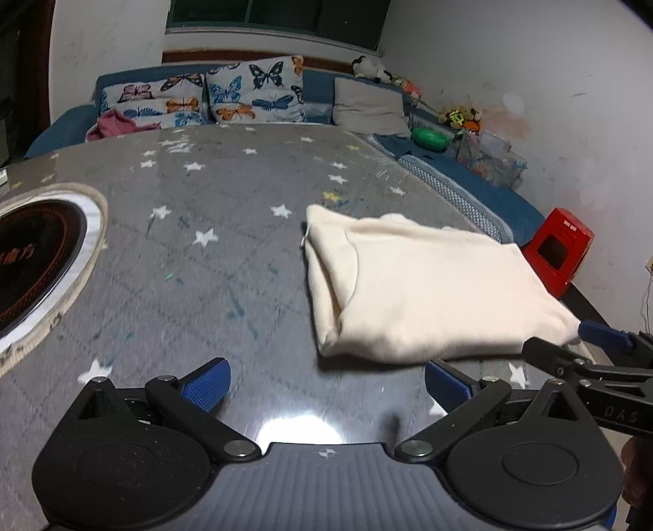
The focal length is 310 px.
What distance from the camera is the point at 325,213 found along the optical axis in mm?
277

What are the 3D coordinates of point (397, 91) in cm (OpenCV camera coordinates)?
(53.4, -151.8, 194.1)

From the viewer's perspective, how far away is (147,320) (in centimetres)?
17.6

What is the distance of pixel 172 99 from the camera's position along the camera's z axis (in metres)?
1.25

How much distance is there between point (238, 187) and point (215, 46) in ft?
7.38

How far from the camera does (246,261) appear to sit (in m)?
0.24

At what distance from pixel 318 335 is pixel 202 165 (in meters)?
0.30

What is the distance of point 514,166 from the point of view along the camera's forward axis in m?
1.53

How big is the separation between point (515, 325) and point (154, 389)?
0.812ft

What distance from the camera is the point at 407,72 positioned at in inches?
85.57

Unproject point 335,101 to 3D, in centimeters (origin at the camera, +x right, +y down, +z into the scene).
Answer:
(4.9, -128.0, 180.1)

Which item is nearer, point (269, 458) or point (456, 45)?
point (269, 458)

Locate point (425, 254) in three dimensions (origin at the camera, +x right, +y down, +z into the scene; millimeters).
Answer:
(86, -30, 260)

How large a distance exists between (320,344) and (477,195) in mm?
1530

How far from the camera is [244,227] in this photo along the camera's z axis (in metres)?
0.27

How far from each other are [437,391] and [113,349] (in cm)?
18.7

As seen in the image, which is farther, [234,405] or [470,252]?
[470,252]

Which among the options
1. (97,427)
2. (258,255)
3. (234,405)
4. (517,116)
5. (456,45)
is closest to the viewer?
(97,427)

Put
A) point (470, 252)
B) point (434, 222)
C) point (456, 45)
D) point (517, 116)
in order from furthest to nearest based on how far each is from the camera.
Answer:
point (456, 45) > point (517, 116) > point (434, 222) > point (470, 252)

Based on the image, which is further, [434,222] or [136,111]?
[136,111]

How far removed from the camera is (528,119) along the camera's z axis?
56.51 inches

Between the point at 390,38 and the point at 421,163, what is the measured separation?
184.5 centimetres

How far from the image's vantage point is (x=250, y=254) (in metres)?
0.24
